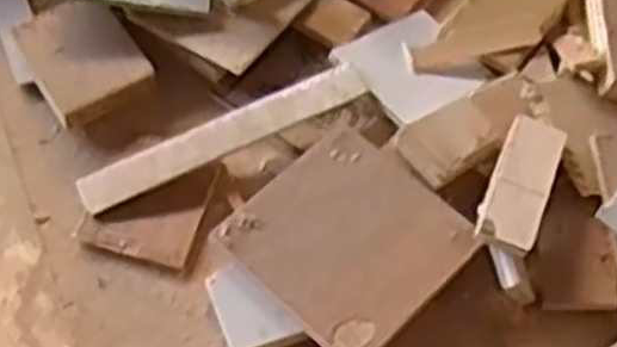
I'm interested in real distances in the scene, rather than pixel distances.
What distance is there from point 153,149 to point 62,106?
0.189 ft

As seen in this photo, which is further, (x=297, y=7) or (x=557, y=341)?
(x=297, y=7)

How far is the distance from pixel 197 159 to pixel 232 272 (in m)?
0.074

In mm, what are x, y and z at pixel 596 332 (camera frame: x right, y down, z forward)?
(143, 79, 486)

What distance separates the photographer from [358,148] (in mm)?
513

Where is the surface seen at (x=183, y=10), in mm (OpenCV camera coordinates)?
(-73, -95, 555)

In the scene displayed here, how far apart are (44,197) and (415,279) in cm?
20.8

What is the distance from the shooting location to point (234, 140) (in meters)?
0.521

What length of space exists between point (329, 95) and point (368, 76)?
2.5 centimetres

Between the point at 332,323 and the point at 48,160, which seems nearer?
the point at 332,323

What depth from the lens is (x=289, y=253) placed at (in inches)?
19.01

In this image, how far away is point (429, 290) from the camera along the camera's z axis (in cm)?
47.4

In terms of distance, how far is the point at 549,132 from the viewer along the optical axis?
506mm

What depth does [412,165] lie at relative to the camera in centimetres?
50.8

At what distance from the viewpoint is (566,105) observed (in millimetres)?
532

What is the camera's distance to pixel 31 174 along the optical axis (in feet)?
1.737

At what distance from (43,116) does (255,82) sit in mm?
125

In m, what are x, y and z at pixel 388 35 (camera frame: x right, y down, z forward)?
(0.046, -0.081, 0.563)

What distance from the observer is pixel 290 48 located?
0.562m

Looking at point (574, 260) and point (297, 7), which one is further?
point (297, 7)

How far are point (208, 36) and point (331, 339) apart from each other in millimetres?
197
